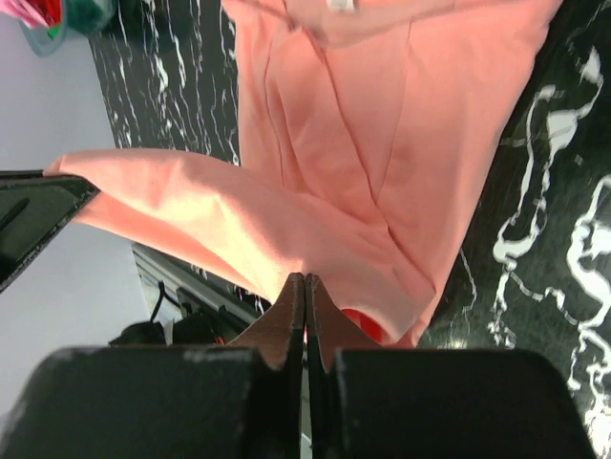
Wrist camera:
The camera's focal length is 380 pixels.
nearest to cam (pixel (38, 326)|pixel (595, 430)): pixel (595, 430)
more distant of pixel (212, 430) / pixel (195, 329): pixel (195, 329)
pixel (68, 122) depth (from camera): 64.0 cm
depth at pixel (492, 320): 25.4 cm
pixel (586, 387) depth (from camera): 22.3 cm
estimated 3D distance, pixel (38, 326) to pixel (492, 320): 78.8 cm
